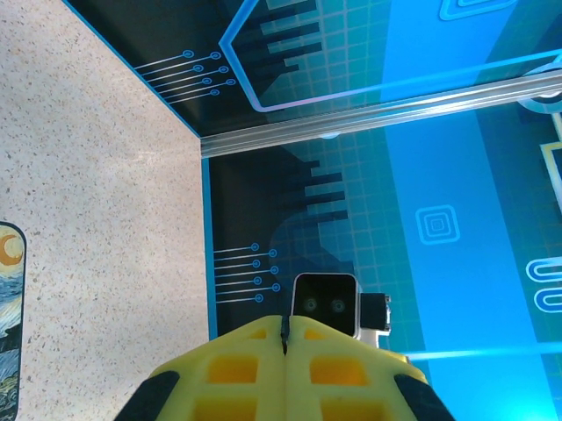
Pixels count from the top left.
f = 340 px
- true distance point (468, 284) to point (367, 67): 0.458 meters
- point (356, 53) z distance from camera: 0.591 meters
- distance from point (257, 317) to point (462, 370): 0.404 meters
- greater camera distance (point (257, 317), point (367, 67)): Point (257, 317)
